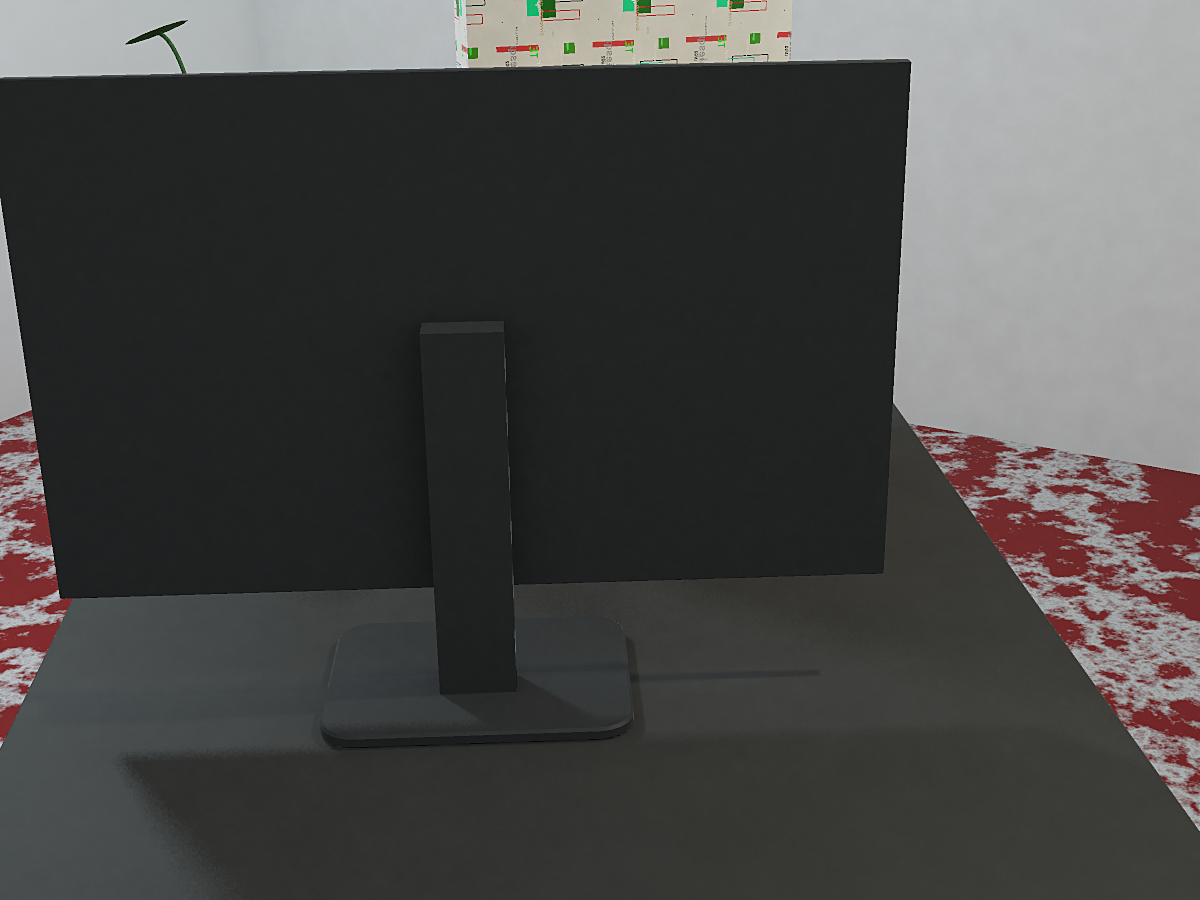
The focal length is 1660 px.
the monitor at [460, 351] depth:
1092 millimetres
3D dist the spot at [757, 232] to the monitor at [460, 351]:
212 millimetres
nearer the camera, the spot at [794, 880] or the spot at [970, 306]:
The spot at [794, 880]
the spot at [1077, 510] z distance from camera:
3759 millimetres
